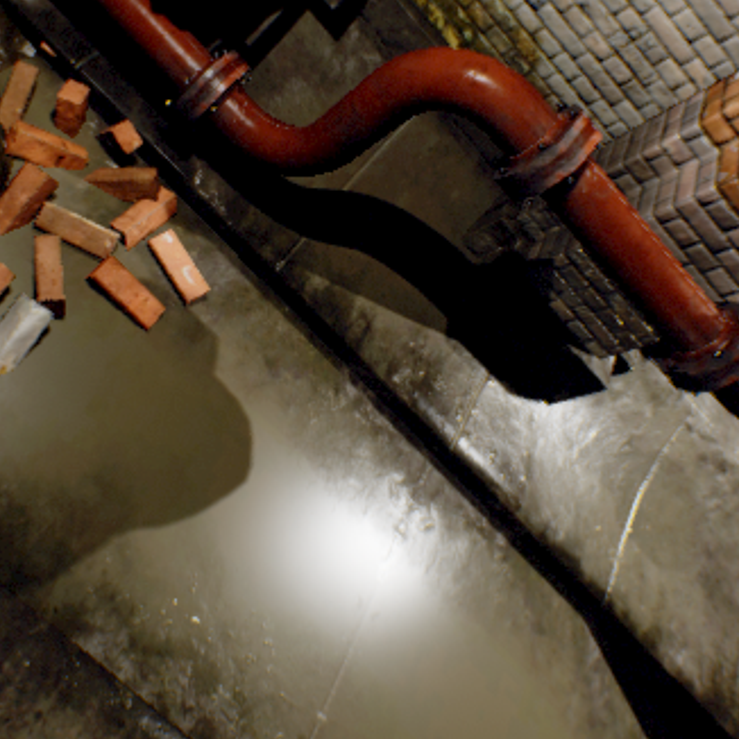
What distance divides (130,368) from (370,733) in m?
1.75

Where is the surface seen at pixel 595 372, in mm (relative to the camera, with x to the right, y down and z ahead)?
(1158, -16, 3918)

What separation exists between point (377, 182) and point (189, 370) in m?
1.46

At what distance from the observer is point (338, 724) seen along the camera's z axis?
311 centimetres

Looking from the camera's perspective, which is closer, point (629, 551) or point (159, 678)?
point (159, 678)

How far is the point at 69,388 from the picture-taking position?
8.80 feet

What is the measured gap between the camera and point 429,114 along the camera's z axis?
381 cm

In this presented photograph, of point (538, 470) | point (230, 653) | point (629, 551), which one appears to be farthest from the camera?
point (629, 551)

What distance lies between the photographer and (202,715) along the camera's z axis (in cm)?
276

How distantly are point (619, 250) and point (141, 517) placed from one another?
78.4 inches

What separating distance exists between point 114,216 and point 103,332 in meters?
0.52

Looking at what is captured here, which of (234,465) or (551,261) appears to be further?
(551,261)

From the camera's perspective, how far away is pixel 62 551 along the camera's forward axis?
2553 mm

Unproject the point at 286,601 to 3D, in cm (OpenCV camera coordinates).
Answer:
(-35, 90, 308)

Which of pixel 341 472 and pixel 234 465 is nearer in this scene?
pixel 234 465

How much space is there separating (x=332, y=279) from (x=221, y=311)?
0.59m

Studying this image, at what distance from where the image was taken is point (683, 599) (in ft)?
15.2

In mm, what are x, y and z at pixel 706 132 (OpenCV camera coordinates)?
(1458, -1047, 3143)

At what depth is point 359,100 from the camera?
257 cm

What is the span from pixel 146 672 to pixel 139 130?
2118 millimetres

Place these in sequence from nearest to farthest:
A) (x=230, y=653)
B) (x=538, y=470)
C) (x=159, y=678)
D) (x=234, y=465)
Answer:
(x=159, y=678) < (x=230, y=653) < (x=234, y=465) < (x=538, y=470)

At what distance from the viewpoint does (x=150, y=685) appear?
266 cm

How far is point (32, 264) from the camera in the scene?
106 inches
